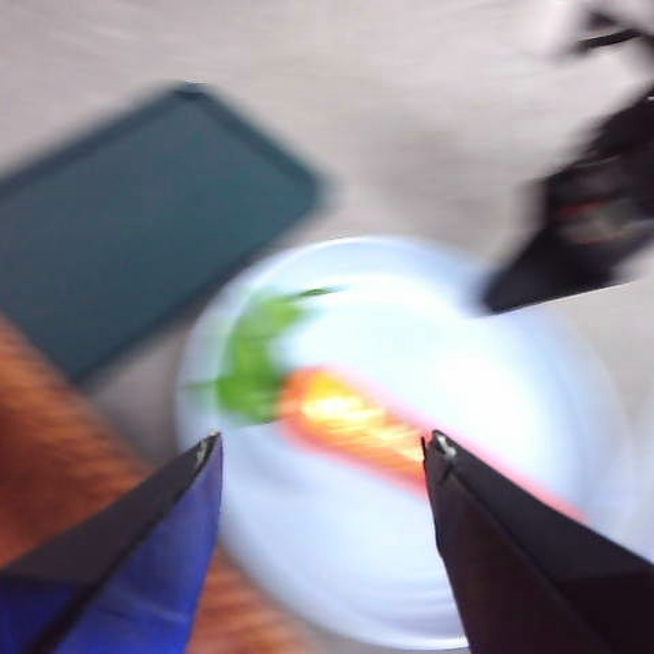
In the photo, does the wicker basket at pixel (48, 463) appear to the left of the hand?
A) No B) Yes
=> B
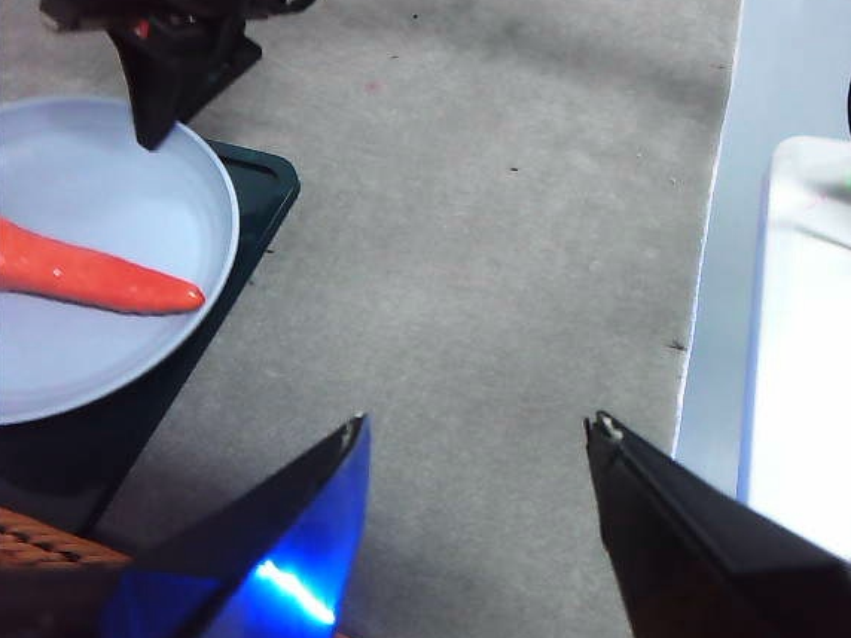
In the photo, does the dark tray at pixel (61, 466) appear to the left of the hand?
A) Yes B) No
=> A
